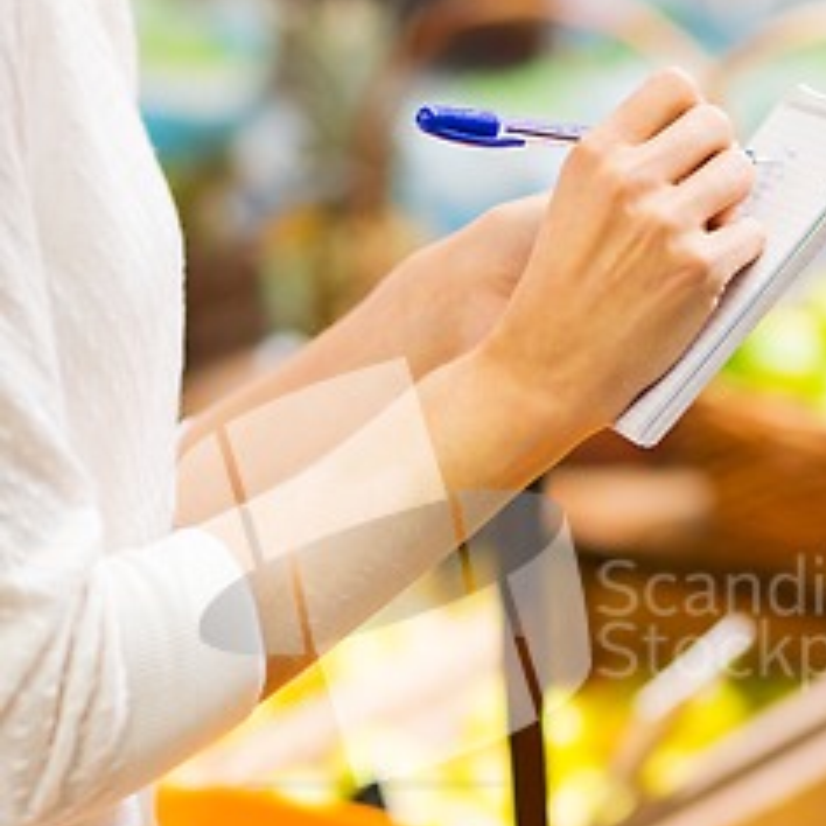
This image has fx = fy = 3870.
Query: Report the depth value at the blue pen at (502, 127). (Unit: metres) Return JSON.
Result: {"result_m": 1.59}
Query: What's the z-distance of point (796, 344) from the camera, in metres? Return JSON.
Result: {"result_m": 2.89}
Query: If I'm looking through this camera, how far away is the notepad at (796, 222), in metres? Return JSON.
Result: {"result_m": 1.58}
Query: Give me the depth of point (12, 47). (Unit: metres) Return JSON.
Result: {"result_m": 1.49}
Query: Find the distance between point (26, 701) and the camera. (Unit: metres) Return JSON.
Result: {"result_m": 1.47}
